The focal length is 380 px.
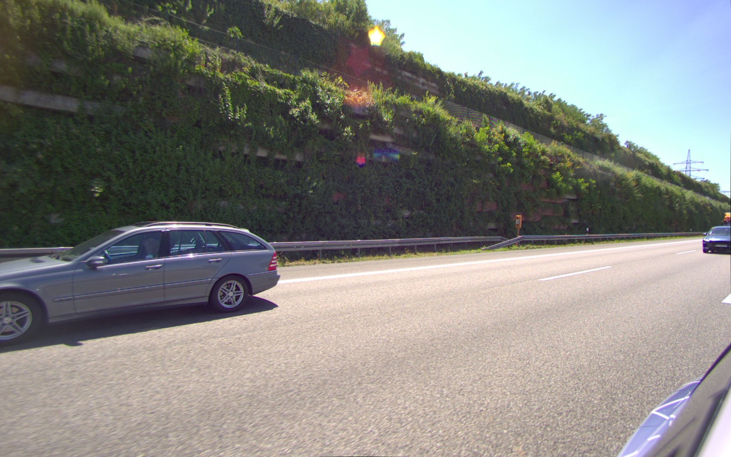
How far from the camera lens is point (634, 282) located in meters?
9.83

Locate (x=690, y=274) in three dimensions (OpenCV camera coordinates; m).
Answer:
(10.08, 1.49, 11.55)

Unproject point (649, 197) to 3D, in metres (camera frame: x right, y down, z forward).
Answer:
(44.32, -3.88, 58.02)

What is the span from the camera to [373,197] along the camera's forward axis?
20.3 metres

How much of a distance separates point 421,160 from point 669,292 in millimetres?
16904

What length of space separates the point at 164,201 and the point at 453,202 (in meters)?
17.0

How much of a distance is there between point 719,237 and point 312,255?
2430cm

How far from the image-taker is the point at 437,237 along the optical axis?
23384 millimetres

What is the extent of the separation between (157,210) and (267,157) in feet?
18.6

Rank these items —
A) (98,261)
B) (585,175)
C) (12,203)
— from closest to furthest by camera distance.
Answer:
(98,261)
(12,203)
(585,175)

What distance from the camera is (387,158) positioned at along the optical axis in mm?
21991

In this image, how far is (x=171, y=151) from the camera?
13897 mm

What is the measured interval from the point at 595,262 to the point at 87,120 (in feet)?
62.7

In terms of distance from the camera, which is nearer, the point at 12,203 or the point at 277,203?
the point at 12,203

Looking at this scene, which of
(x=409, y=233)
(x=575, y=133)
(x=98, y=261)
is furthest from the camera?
(x=575, y=133)

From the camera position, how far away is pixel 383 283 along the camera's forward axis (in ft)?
30.4

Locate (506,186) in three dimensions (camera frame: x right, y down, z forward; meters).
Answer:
(11.34, -2.83, 29.28)

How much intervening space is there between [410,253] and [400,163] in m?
6.66

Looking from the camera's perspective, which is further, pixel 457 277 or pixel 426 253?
pixel 426 253

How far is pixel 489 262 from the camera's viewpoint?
47.9ft

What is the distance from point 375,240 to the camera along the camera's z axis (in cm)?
1623

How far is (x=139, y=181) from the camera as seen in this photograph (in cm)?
1330

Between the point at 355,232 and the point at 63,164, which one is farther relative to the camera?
the point at 355,232
